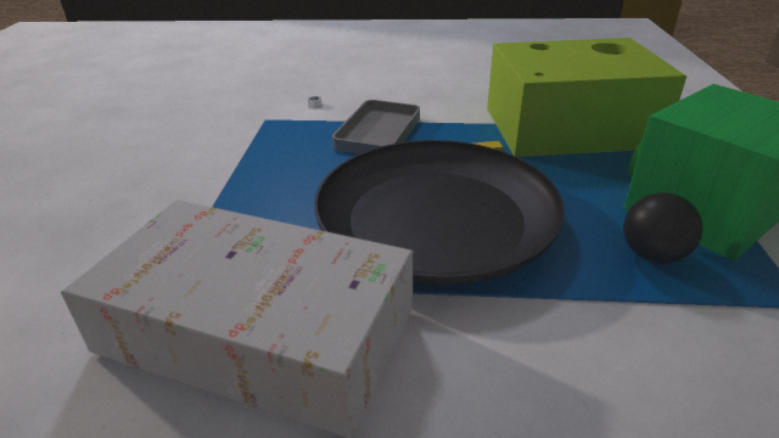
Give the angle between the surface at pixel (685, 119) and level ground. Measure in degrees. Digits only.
0
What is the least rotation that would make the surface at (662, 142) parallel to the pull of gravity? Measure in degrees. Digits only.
0
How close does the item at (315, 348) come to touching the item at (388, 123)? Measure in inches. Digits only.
6.3
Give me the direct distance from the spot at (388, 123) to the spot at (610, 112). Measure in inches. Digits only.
7.4
